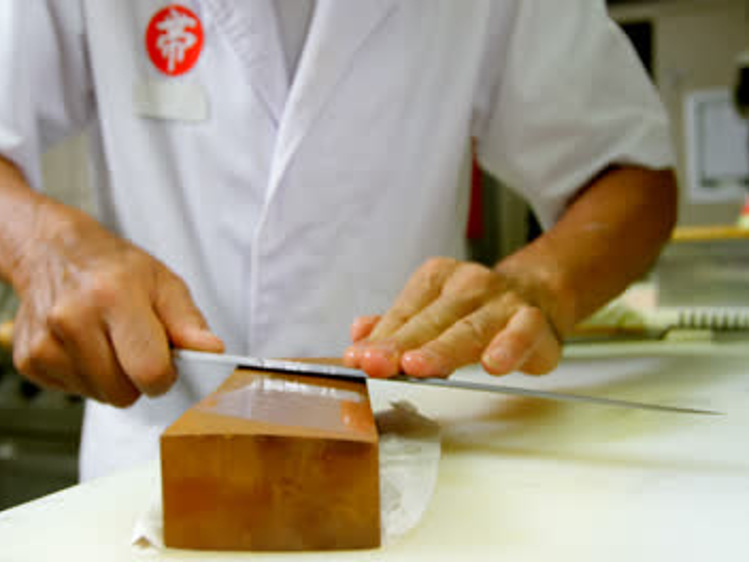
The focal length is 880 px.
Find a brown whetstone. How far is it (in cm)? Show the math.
Location: (273, 467)
Edge pixels: (162, 482), (375, 454)
Apparent span = sqrt((375 - 162)^2 + (482 - 454)^2) = 215 px
True span ≈ 7.7 cm
Depth = focal length * true span / apparent span = 880 * 7.7 / 215 = 31.5 cm
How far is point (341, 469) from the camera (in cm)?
31.5
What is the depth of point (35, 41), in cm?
59.6
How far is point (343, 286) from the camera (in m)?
0.640
